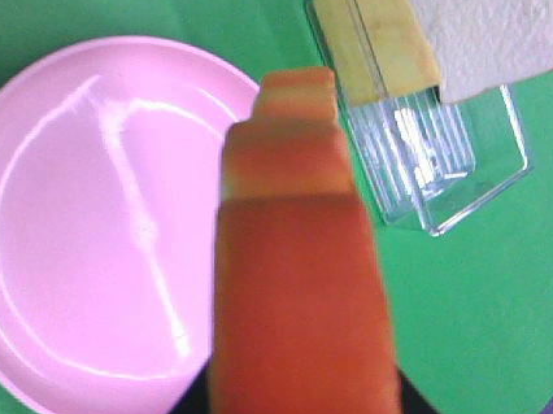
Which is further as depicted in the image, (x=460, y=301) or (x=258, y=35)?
(x=460, y=301)

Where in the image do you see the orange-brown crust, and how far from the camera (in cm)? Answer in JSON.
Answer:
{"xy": [303, 321], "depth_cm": 6.4}

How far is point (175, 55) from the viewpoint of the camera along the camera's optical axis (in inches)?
13.95

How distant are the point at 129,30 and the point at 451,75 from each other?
0.25 meters

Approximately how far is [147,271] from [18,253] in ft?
0.21

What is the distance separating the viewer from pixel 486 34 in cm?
46.1

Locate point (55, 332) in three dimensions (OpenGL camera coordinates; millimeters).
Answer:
(-108, -62, -317)

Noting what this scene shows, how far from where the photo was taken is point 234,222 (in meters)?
0.07

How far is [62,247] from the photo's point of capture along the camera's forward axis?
1.054ft

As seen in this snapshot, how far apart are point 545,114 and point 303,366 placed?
60.5 cm

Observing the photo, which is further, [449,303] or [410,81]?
[449,303]

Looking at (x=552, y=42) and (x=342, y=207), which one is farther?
(x=552, y=42)

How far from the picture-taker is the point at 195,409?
9.0cm

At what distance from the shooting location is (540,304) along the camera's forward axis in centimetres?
58.0

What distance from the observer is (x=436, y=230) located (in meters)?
0.43

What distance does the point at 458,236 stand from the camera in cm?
52.0

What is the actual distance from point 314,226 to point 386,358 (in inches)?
0.62

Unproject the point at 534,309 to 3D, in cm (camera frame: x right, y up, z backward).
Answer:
(23.3, -9.3, -57.4)
